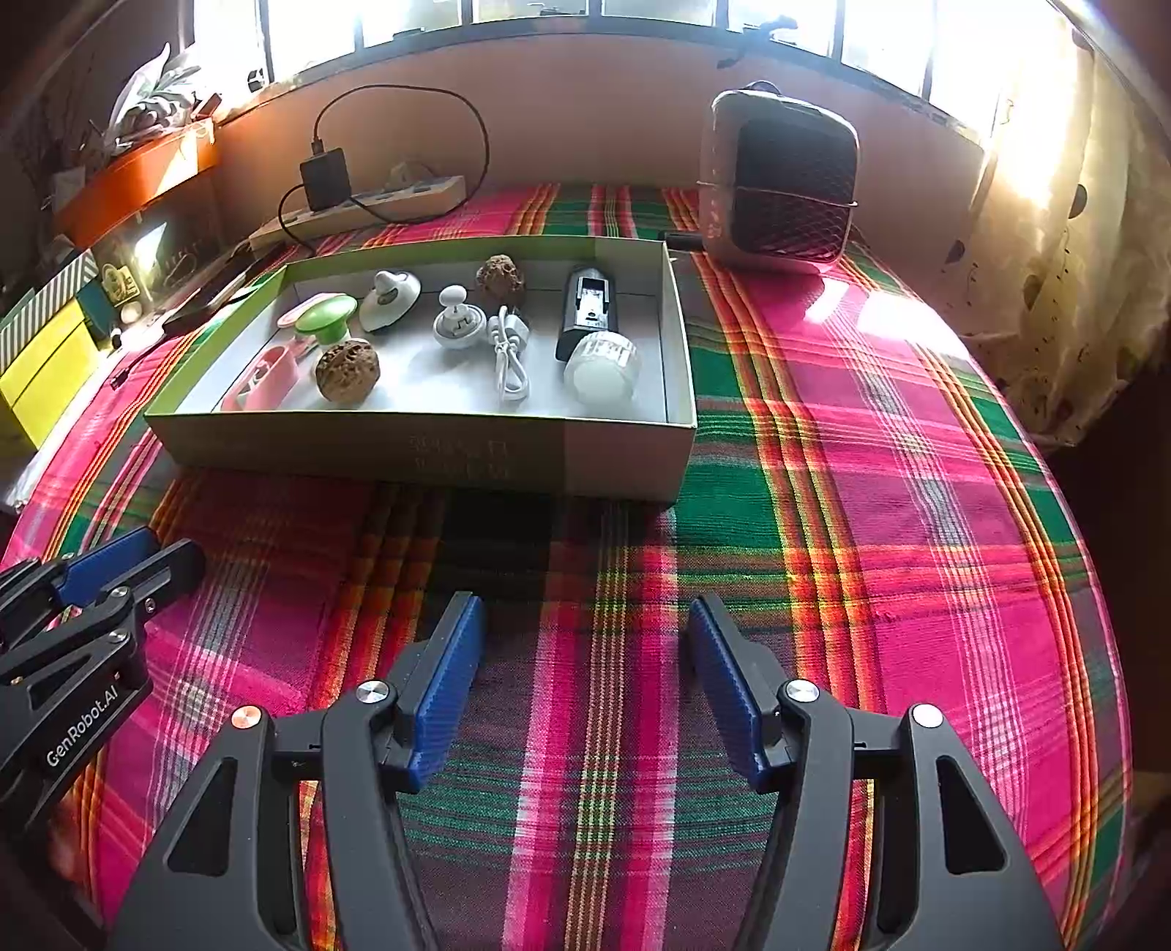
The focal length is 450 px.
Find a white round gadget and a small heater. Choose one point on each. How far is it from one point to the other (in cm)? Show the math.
White round gadget: at (604, 368), depth ~ 16.0 cm
Small heater: at (778, 166), depth ~ 20.9 cm
Offset in the image plane ~ 19.6 cm
Depth offset = 20.9 - 16.0 = 4.9 cm
Total distance = sqrt(offset in the image plane**2 + depth offset**2) = sqrt(19.6**2 + 4.9**2) = 20.2 cm
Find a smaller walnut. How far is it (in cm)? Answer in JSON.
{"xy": [348, 371], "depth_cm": 16.7}
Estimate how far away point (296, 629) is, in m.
0.119
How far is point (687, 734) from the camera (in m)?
0.104
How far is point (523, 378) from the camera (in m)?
0.180
